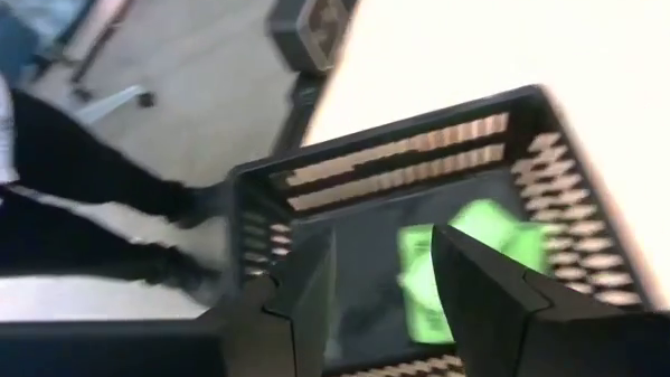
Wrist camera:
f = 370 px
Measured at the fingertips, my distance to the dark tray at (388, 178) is 88 millimeters.
